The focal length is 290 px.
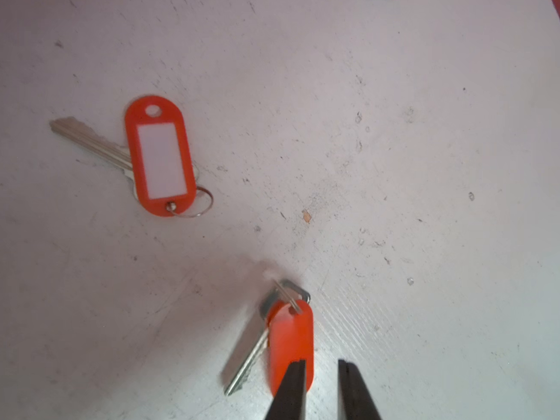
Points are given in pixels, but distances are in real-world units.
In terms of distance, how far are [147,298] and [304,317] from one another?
2.64 inches

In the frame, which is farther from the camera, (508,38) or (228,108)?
(508,38)

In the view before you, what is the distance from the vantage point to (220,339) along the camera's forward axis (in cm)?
13.3

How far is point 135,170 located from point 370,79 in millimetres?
136

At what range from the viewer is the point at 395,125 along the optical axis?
173 mm

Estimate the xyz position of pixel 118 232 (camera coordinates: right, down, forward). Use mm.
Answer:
(-64, 9, 127)

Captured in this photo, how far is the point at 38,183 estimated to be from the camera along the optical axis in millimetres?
122

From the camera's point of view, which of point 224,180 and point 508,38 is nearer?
point 224,180

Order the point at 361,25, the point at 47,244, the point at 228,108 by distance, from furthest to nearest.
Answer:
1. the point at 361,25
2. the point at 228,108
3. the point at 47,244

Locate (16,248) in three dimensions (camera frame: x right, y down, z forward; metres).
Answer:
(-0.093, 0.013, 0.118)

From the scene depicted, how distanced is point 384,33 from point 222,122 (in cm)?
12.0

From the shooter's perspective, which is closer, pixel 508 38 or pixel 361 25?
pixel 361 25

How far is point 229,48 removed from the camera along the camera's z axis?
14.7 centimetres

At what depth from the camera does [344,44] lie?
0.168 m

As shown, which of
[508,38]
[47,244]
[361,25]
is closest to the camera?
[47,244]

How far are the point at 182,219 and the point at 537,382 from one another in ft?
0.903

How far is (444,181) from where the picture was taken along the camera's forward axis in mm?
181

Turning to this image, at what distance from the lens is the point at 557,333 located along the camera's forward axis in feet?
0.671

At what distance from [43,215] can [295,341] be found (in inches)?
4.30

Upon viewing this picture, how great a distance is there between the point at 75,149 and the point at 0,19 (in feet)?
0.163

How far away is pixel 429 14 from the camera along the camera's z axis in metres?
0.191

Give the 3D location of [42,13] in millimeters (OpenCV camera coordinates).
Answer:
(-90, -71, 127)

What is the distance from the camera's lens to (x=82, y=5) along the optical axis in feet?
0.432
